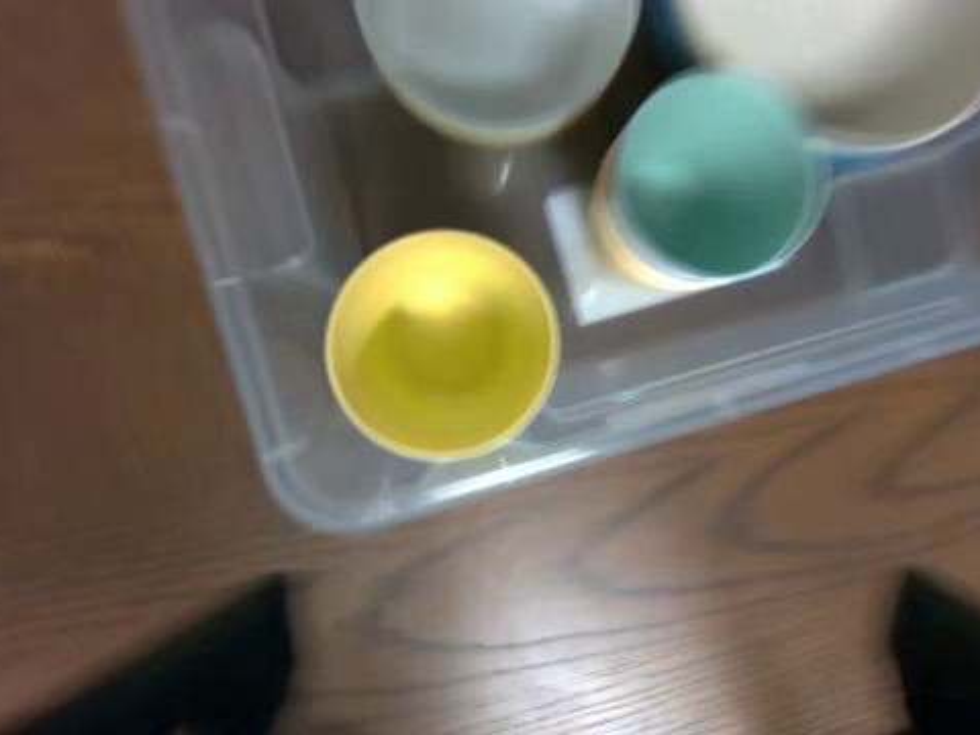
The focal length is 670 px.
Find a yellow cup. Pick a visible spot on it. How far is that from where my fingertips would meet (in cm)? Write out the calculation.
Where the fingertips would meet: at (571, 603), depth ≈ 9.5 cm
Yellow cup: at (444, 327), depth ≈ 24.8 cm
Ahead = object depth − fingertip depth = 24.8 − 9.5 = 15.3 cm
Right of the fingertips ≈ -4.9 cm
Down from the fingertips ≈ -4.9 cm
Distance = √(ahead² + right² + down²) = √(15.3² + (-4.9)² + (-4.9)²) = 16.8 cm
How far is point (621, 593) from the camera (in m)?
0.367
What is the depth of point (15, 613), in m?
0.316
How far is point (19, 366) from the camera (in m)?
0.312
